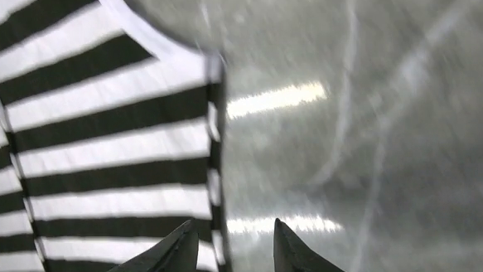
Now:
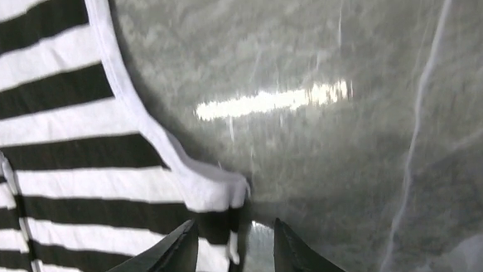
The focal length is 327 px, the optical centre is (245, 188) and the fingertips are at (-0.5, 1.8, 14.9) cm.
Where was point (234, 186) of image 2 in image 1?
[211, 60]
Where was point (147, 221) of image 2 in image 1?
[133, 121]
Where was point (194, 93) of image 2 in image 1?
out of view
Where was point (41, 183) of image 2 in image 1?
[32, 112]
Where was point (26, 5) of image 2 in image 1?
out of view
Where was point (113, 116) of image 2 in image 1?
[99, 22]
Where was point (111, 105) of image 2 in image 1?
[96, 12]
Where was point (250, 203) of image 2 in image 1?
[227, 78]
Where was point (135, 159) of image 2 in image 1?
[121, 61]
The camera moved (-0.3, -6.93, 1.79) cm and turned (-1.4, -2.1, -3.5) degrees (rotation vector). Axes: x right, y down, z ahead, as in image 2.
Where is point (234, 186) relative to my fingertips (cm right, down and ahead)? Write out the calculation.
Match in image 1: (211, 60)
Lens distortion: small
With the camera's turn undone = (211, 60) rotated by (1.4, 2.1, 3.5) degrees = (231, 50)
Disparity in y = 50 − 186 = -136 px
Pixels from centre = 50 − 188 = -138 px
Depth = (focal length × move down − pixels from centre × move ahead) ÷ disparity = (327 × (-6.93) − (-138) × 1.79) ÷ (-136) = (-2266.11 − (-247.02)) ÷ (-136) = -2019.09 ÷ (-136) = 14.8 cm
Right of the camera = (x − centre x) × depth ÷ focal length = (234 − 245) × 14.8 ÷ 327 = -0.5 cm
Down from the camera = (y − centre y) × depth ÷ focal length = (186 − 188) × 14.8 ÷ 327 = -0.1 cm
Offset = (right, down, depth) − fingertips = (-0.5, -0.1, 14.8) − (-0.5, 1.8, 14.9) = (0.0, -1.9, -0.1) cm
Is that point where the fingertips would close? maybe
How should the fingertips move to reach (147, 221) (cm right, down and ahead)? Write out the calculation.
Match in image 1: (133, 121)
Lens distortion: small
With the camera's turn undone = (133, 121) rotated by (1.4, 2.1, 3.5) degrees = (150, 107)
Disparity in y = 107 − 221 = -114 px
Pixels from centre = 107 − 188 = -81 px
Depth = (focal length × move down − pixels from centre × move ahead) ÷ disparity = (327 × (-6.93) − (-81) × 1.79) ÷ (-114) = (-2266.11 − (-144.99)) ÷ (-114) = -2121.12 ÷ (-114) = 18.6 cm
Right of the camera = (x − centre x) × depth ÷ focal length = (147 − 245) × 18.6 ÷ 327 = -5.6 cm
Down from the camera = (y − centre y) × depth ÷ focal length = (221 − 188) × 18.6 ÷ 327 = 1.9 cm
Offset = (right, down, depth) − fingertips = (-5.6, 1.9, 18.6) − (-0.5, 1.8, 14.9) = (-5.1, 0.1, 3.7) cm
Is that point where the fingertips would close? no
